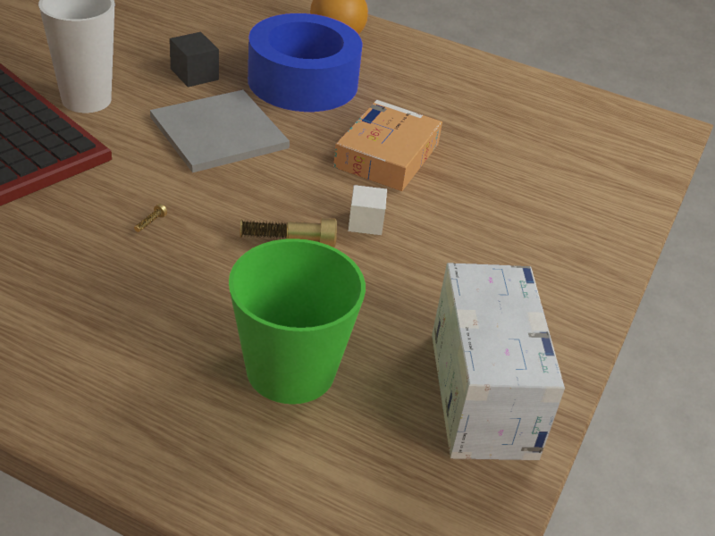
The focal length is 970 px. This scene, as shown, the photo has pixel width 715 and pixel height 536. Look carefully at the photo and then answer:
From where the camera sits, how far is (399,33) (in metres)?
1.10

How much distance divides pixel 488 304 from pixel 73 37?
0.45m

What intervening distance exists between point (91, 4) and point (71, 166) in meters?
0.17

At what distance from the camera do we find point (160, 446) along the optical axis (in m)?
0.64

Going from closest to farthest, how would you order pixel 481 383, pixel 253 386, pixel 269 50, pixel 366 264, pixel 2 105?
pixel 481 383 < pixel 253 386 < pixel 366 264 < pixel 2 105 < pixel 269 50

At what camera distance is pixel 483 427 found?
0.63 meters

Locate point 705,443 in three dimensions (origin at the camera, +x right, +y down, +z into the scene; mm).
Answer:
(558, 281, 1560)

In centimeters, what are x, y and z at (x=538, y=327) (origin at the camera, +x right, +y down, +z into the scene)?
(12.1, 4.0, 65.0)

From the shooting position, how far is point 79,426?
64.4 cm

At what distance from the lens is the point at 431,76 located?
1035mm

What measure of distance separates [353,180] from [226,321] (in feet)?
0.70

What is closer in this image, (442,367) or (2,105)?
(442,367)

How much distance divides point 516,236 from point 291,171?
20.9 centimetres

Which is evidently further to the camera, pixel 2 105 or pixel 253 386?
pixel 2 105

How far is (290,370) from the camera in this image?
2.112ft

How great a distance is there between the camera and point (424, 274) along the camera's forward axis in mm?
793

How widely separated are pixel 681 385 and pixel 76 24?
120.2 cm

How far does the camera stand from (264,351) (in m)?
0.64

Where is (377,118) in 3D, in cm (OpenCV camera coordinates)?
(1.9, -14.0, 91.3)

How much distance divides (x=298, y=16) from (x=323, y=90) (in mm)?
108

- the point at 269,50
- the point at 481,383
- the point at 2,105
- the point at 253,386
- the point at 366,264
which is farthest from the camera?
the point at 269,50

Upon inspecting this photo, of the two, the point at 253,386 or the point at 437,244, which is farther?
the point at 437,244

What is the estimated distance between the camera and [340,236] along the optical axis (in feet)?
2.69
